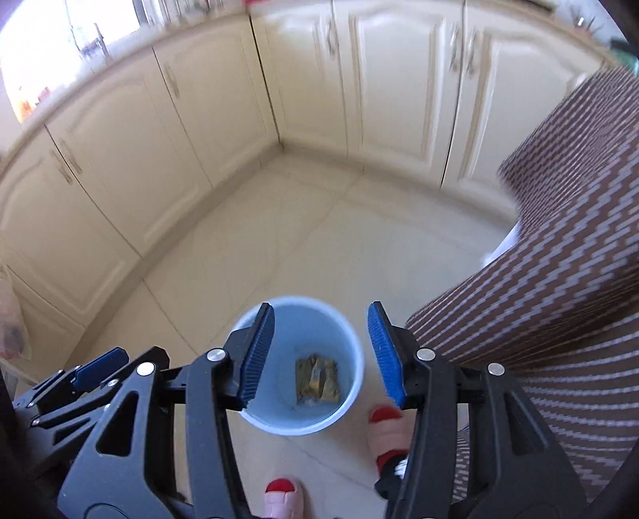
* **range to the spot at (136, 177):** 666 millimetres
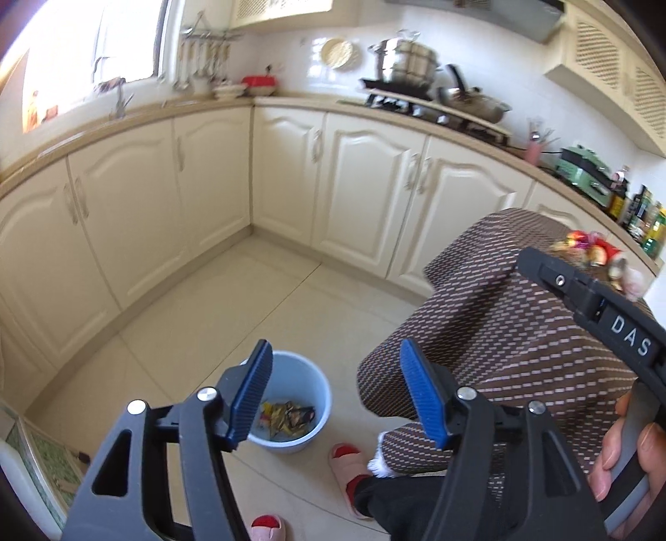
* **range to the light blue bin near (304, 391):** 683 millimetres
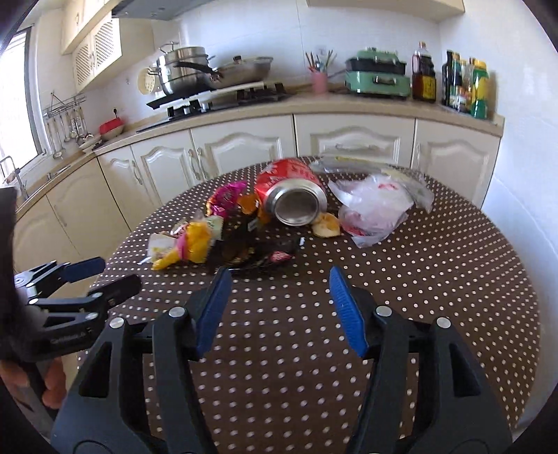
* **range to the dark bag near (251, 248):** 223 millimetres
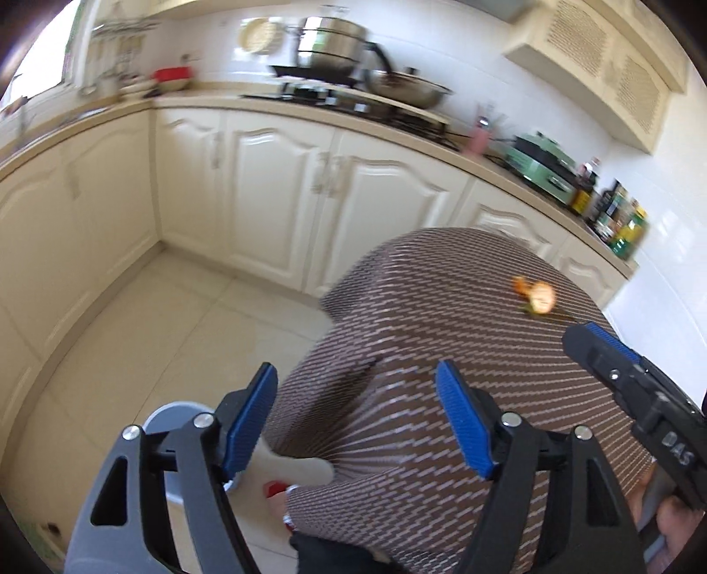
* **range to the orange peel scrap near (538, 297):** 322 millimetres
